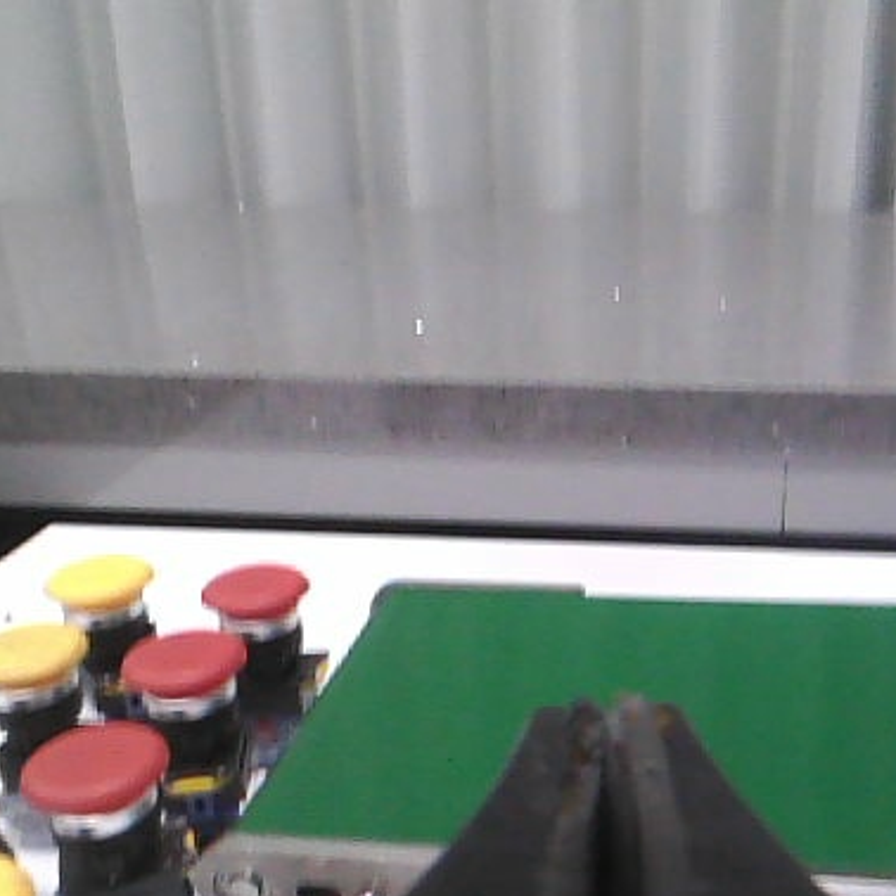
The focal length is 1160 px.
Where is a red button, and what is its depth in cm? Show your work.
Position in the image: (103, 769)
Opposite edges: (24, 769), (164, 769)
Size in pixels = 164 − 24 = 140 px
Real size ≈ 3.7 cm
Depth = focal length × real size ÷ size in pixels = 1160 × 3.7 ÷ 140 = 30.7 cm
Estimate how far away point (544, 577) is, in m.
0.593
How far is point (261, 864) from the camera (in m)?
0.295
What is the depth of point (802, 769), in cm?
32.7
